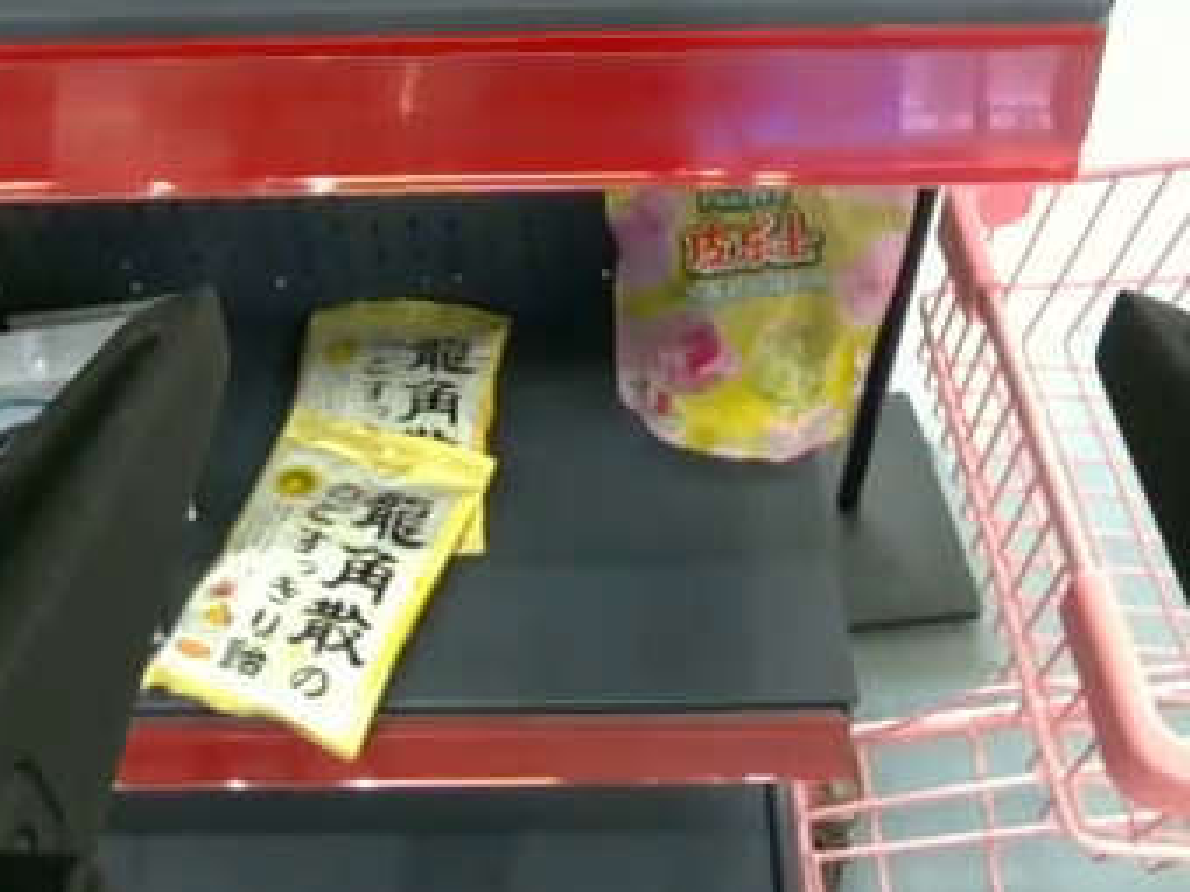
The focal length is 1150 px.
Longest visible extent of the yellow bag at column 299, row 617?
Answer: 17.6cm
Depth of the yellow bag at column 299, row 617 from the viewer?
Answer: 61.9cm
